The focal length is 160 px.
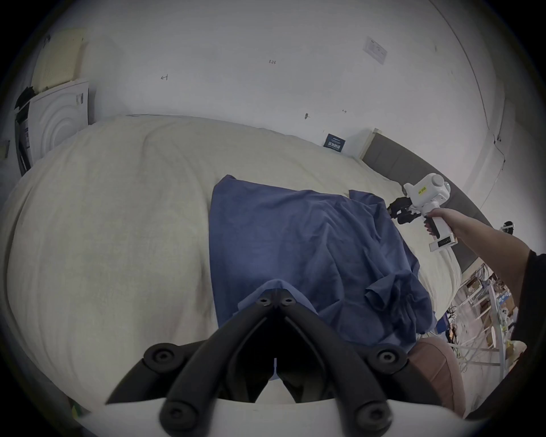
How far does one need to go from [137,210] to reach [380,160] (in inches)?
53.05

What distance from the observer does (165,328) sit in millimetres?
120

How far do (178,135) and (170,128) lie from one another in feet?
0.378

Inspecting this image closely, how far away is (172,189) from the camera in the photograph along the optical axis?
26.9 centimetres

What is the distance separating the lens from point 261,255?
0.753 feet

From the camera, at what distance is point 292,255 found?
0.247 m

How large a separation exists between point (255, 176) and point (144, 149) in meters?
0.344

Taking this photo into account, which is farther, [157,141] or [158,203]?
[157,141]

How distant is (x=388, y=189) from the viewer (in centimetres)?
76.2

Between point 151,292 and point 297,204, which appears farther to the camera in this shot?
point 297,204

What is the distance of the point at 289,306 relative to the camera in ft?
0.274

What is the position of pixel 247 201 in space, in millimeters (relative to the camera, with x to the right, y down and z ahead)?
(-48, -34, 297)

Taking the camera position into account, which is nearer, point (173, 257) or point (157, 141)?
point (173, 257)

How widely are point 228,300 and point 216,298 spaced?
15mm

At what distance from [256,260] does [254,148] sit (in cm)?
46.3

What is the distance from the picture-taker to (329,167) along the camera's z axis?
0.680 m

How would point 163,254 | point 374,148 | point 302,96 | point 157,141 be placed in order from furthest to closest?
point 374,148, point 302,96, point 157,141, point 163,254

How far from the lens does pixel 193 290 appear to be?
0.537 ft

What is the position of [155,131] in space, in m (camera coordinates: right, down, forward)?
(-0.457, -0.342, 0.461)

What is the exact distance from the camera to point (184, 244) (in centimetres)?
20.1

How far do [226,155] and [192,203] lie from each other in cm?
24.3

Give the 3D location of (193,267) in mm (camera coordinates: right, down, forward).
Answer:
(-101, 62, 184)

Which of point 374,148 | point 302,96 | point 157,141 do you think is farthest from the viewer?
point 374,148
